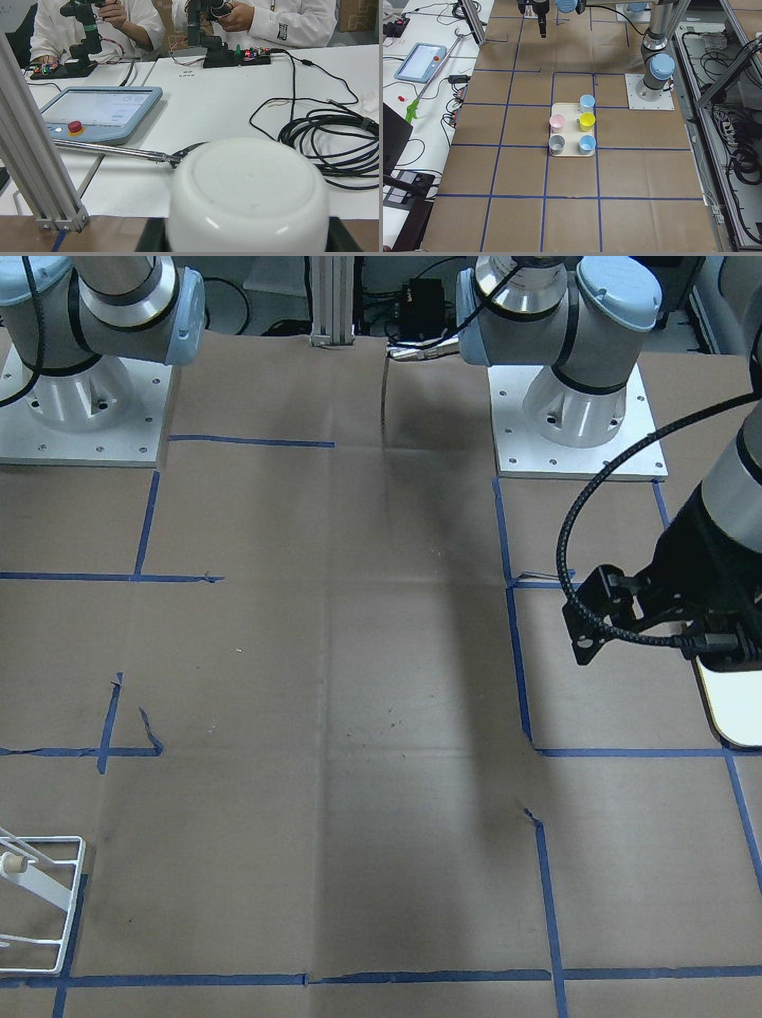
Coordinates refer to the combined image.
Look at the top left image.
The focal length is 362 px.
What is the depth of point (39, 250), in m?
0.496
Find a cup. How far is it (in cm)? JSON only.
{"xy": [247, 217], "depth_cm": 11.2}
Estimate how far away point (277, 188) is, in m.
0.124
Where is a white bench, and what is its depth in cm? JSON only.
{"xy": [315, 96], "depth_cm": 86.6}
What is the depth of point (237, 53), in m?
1.077
